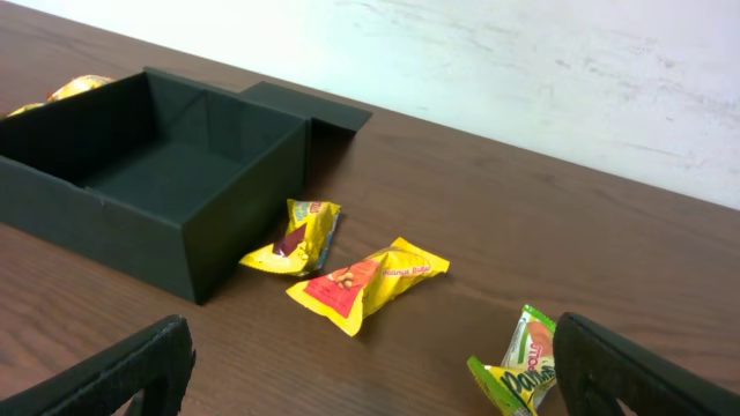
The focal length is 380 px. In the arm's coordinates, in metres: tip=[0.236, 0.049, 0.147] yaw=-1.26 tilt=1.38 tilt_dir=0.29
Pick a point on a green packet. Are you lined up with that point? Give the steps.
Green packet: at (515, 383)
Where the gripper would land if it went straight down: below the picture
Error right in the picture: about 0.102 m
Error up in the picture: about 0.061 m
Picture right, in the arm's axes = (cos(yaw), sin(yaw)) = (cos(-1.26), sin(-1.26)) = (0.306, -0.952)
Picture up, in the arm's axes = (-sin(yaw), cos(yaw)) = (0.952, 0.306)
Move = error right * picture right + error up * picture up = 0.102 * (0.306, -0.952) + 0.061 * (0.952, 0.306) = (0.089, -0.078) m
Goal = tip + move = (0.236, 0.049) + (0.089, -0.078) = (0.325, -0.029) m
Length of the move = sqrt(0.089^2 + (-0.078)^2) = 0.118 m
Lined up (within 0.02 m)? 0.118 >= 0.02, so no
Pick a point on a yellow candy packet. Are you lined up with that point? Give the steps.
Yellow candy packet: at (348, 294)
Where the gripper would land if it went straight down: below the picture
Error right in the picture: about 0.002 m
Error up in the picture: about 0.121 m
Picture right, in the arm's axes = (cos(yaw), sin(yaw)) = (cos(-1.26), sin(-1.26)) = (0.306, -0.952)
Picture up, in the arm's axes = (-sin(yaw), cos(yaw)) = (0.952, 0.306)
Move = error right * picture right + error up * picture up = 0.002 * (0.306, -0.952) + 0.121 * (0.952, 0.306) = (0.116, 0.035) m
Goal = tip + move = (0.236, 0.049) + (0.116, 0.035) = (0.352, 0.084) m
Length of the move = sqrt(0.116^2 + 0.035^2) = 0.121 m
Lined up (within 0.02 m)? 0.121 >= 0.02, so no
